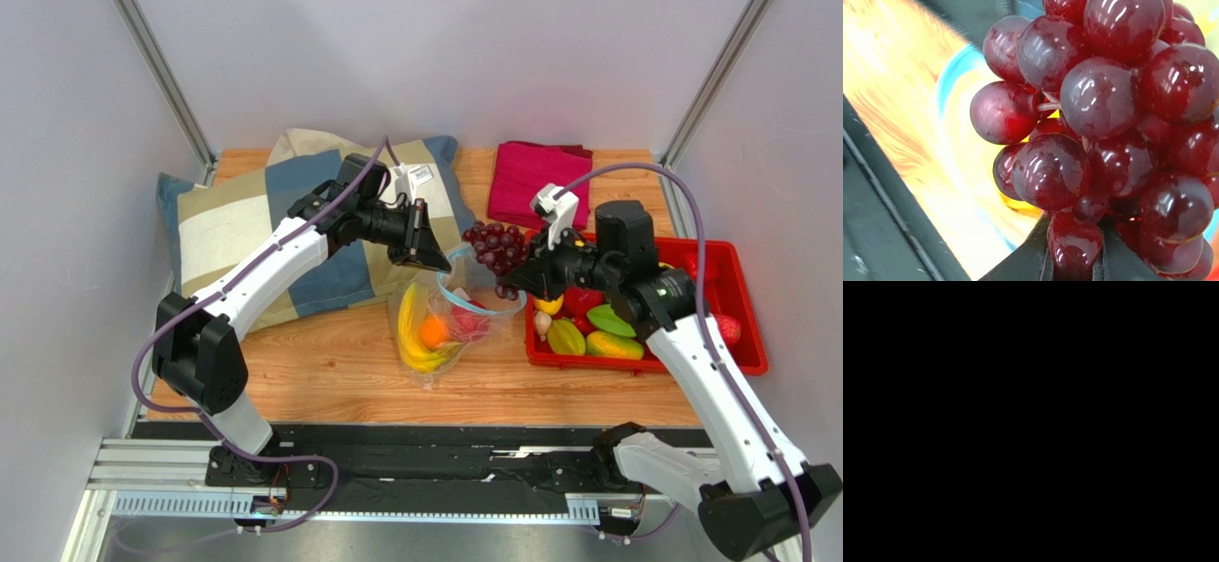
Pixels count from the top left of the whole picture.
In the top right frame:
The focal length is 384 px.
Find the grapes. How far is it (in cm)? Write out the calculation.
Location: (1113, 117)
Opposite edges: (1095, 58), (1102, 140)
Apparent size = √((1102 − 1095)² + (140 − 58)²) = 82 px
Actual size ≈ 2.1 cm
Depth = focal length × actual size ÷ apparent size = 384 × 2.1 ÷ 82 = 9.8 cm
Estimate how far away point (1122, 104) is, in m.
0.095
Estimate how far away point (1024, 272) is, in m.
0.089
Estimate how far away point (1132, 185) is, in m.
0.106
